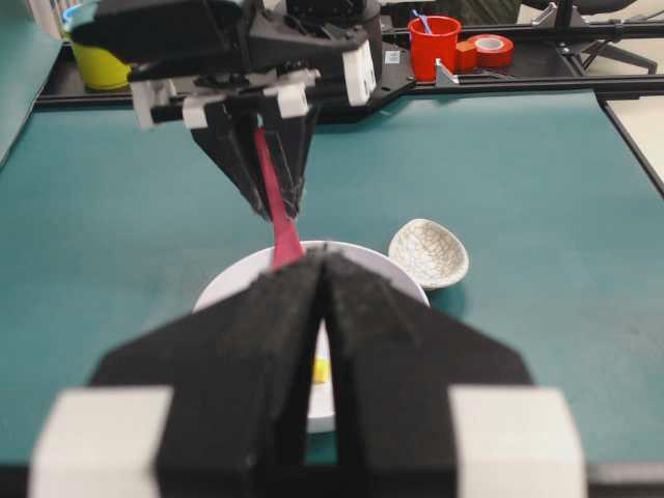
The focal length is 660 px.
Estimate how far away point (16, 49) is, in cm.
74.7
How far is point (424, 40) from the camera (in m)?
0.771
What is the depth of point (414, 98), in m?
0.743
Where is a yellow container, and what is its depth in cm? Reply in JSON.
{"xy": [99, 62], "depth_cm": 76.7}
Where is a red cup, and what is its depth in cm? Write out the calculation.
Position in the image: (433, 47)
Endpoints: (410, 49), (455, 49)
Size in pixels = 455 - 410 = 45 px
Actual size ≈ 5.4 cm
Depth = focal length × actual size / size in pixels = 660 × 5.4 / 45 = 79.2 cm
